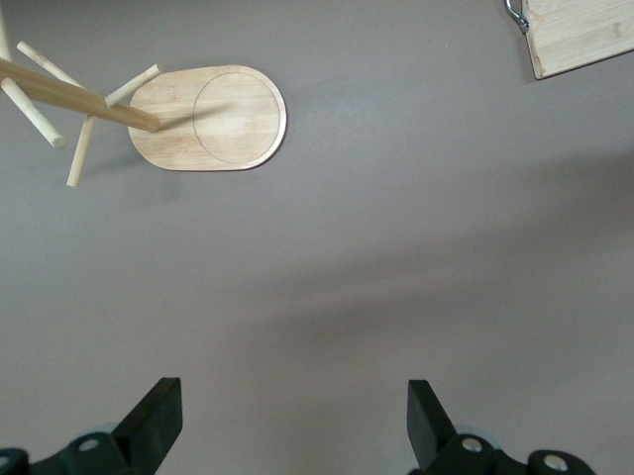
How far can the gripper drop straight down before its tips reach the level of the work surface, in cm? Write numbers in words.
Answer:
thirty-eight centimetres
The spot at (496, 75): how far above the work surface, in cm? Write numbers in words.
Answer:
zero centimetres
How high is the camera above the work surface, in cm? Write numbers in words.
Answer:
fifty-four centimetres
